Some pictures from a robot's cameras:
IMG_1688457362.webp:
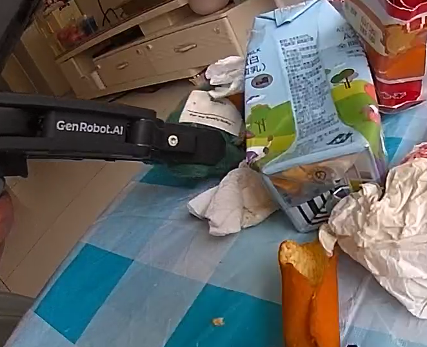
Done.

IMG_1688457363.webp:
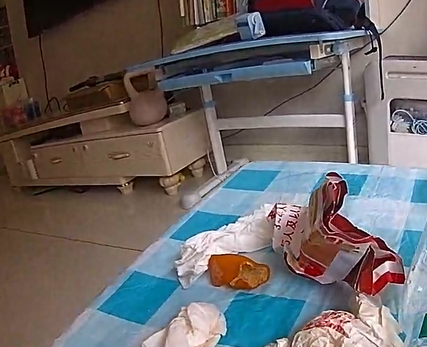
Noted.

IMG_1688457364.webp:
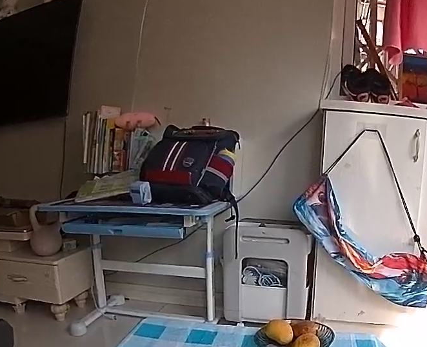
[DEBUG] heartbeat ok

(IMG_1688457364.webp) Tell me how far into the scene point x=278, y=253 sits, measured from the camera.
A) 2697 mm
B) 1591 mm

B) 1591 mm

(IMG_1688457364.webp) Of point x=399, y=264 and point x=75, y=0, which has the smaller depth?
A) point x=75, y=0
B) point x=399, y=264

B) point x=399, y=264

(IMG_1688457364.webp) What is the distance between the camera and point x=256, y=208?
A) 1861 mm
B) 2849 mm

A) 1861 mm

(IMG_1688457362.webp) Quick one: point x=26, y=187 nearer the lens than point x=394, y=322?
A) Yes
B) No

B) No

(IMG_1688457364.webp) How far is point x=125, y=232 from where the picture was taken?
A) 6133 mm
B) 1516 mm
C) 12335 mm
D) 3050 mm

B) 1516 mm

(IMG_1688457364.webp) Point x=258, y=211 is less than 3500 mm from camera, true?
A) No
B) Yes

B) Yes

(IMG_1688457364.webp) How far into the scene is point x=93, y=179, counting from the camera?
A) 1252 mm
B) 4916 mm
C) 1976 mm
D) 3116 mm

C) 1976 mm

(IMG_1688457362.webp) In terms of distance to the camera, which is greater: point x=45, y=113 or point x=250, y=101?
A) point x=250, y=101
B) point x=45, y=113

A) point x=250, y=101

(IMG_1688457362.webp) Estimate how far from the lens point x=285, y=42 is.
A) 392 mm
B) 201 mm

B) 201 mm

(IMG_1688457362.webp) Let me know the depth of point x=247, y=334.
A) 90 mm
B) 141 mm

B) 141 mm

